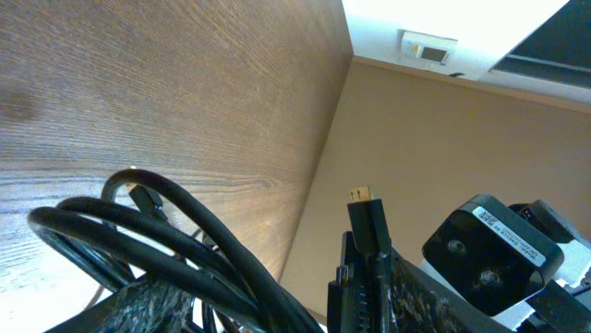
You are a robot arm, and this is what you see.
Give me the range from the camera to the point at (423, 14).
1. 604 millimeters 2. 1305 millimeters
1
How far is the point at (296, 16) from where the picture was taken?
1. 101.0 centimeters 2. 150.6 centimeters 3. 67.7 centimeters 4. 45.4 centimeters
4
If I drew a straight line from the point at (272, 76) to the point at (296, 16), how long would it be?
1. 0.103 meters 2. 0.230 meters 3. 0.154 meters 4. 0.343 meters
1
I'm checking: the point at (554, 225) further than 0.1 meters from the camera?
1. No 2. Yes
2
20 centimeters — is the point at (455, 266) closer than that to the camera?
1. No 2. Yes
2
